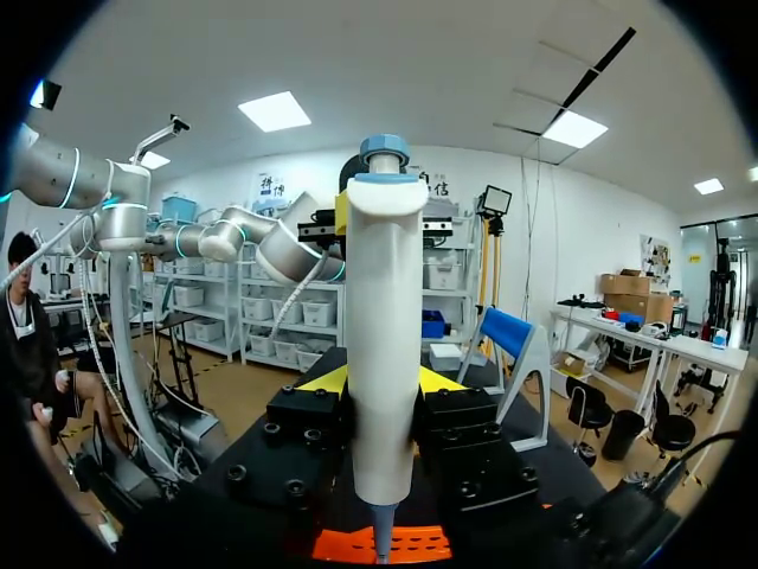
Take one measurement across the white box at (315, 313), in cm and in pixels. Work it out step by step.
Real size ≈ 31.5 cm
Edge pixels: (303, 313), (335, 315)
Size in the image = √((335 - 303)² + (315 - 313)²) = 32 px
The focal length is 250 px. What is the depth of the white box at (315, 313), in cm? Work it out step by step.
Distance from the camera = focal length × real size / size in the image = 250 × 31.5 / 32 = 246.1 cm
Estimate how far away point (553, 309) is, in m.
2.27
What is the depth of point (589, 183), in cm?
247.5
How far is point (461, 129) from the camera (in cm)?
224.2
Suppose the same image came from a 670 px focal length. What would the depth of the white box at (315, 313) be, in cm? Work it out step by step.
Distance from the camera = focal length × real size / size in the image = 670 × 31.5 / 32 = 659.5 cm
